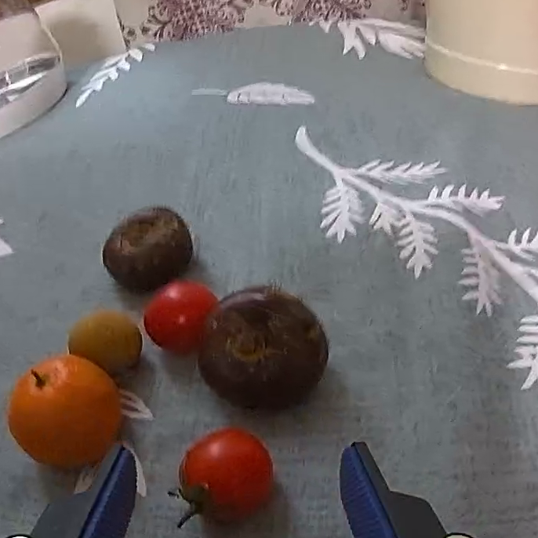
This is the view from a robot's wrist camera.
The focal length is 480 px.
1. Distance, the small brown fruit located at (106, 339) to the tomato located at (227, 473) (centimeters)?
approx. 7.5 cm
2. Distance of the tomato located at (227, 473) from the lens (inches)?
approx. 5.2 in
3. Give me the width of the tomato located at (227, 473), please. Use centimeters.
approx. 2.8 cm
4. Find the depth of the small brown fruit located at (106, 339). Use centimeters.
approx. 17.8 cm
